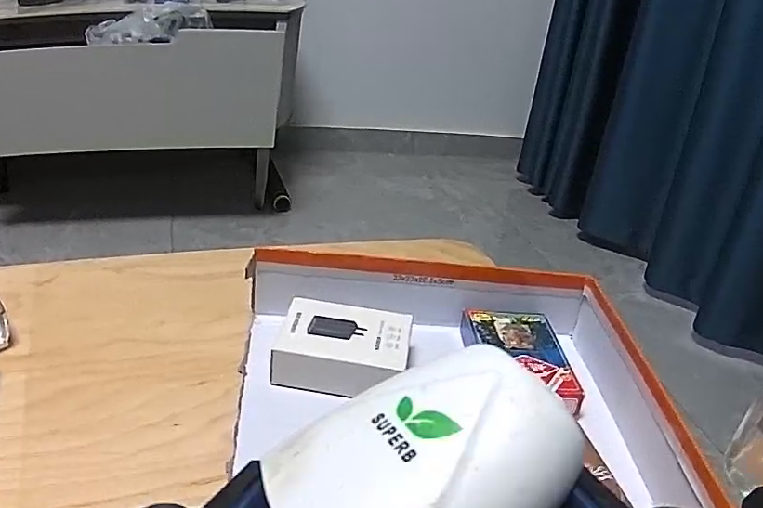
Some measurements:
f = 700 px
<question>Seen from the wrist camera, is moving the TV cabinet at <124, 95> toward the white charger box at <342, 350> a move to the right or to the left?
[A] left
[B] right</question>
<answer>B</answer>
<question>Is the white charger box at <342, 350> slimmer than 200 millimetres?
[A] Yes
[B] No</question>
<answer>A</answer>
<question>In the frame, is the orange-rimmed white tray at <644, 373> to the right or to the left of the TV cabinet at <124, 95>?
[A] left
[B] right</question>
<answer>B</answer>
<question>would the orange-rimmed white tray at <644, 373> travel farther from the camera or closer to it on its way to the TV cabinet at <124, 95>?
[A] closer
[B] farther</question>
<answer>B</answer>
